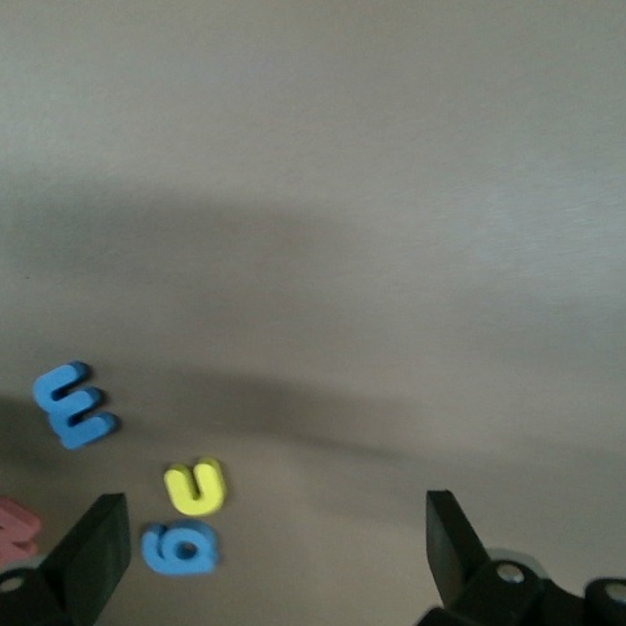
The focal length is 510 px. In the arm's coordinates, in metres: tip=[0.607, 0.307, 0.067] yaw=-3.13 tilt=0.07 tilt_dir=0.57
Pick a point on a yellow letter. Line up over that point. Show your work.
Yellow letter: at (198, 487)
Going straight down, the gripper lands at: (296, 421)
Gap right in the image ≈ -0.047 m
Gap up in the image ≈ -0.033 m
Image right, in the arm's axes = (cos(yaw), sin(yaw)) = (cos(-3.13), sin(-3.13)) = (-1.000, -0.012)
Image up, in the arm's axes = (-sin(yaw), cos(yaw)) = (0.012, -1.000)
Move = gap right · image right + gap up · image up = -0.047 · (-1.000, -0.012) + (-0.033) · (0.012, -1.000) = (0.047, 0.034) m
Target = tip + move = (0.607, 0.307) + (0.047, 0.034) = (0.654, 0.341) m
Length of the move = √(0.047² + 0.034²) = 0.058 m
Lined up to begin with (within 0.02 m)? 0.058 ≥ 0.02, so no
